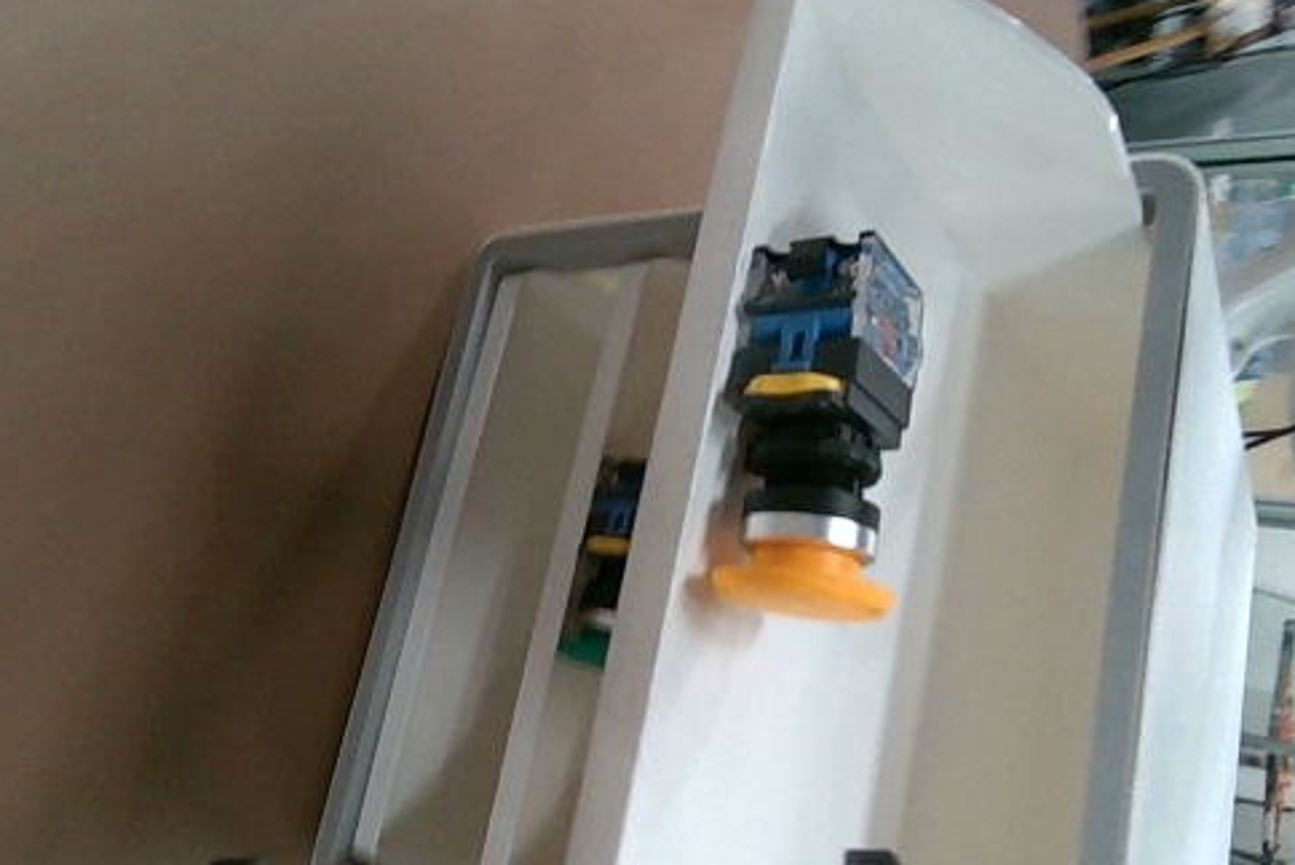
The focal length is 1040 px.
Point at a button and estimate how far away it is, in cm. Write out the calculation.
Location: (820, 451)
Edges: (790, 614), (839, 240)
Apparent size = sqrt((839 - 790)^2 + (614 - 240)^2) = 377 px
Physical size ≈ 8.3 cm
Depth = focal length * physical size / apparent size = 1040 * 8.3 / 377 = 22.9 cm
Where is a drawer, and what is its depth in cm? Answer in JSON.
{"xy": [967, 644], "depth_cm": 32.9}
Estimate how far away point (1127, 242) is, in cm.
31.6
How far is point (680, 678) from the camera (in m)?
0.217
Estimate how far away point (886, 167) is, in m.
0.292
